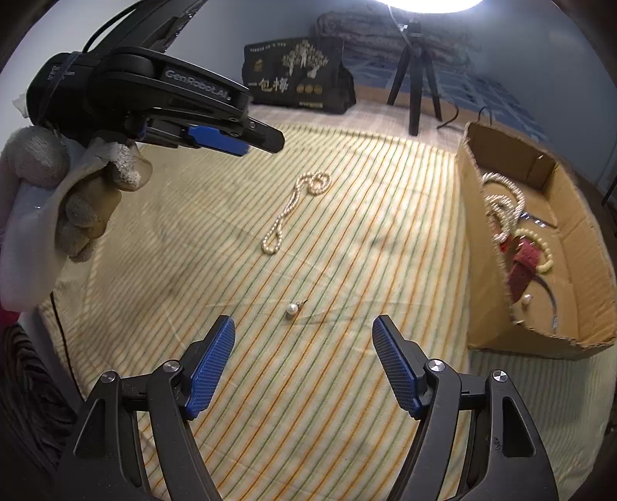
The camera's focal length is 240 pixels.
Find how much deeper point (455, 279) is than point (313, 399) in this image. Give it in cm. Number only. 3.1
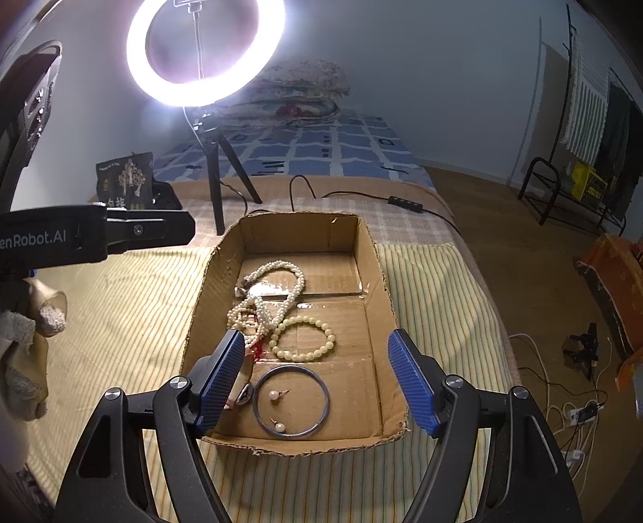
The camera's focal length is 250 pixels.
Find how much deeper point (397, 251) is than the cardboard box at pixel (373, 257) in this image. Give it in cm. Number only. 9.1
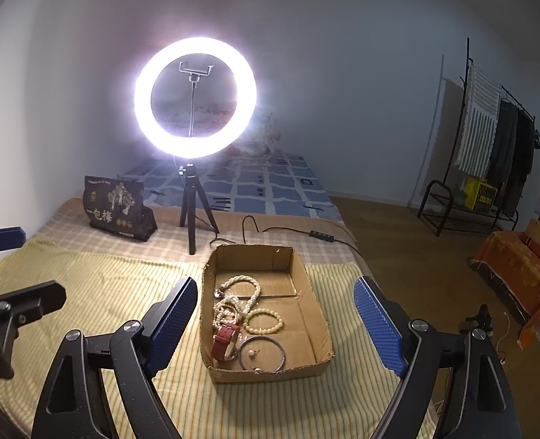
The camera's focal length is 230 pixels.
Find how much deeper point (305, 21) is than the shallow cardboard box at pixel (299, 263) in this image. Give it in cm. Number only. 78.8
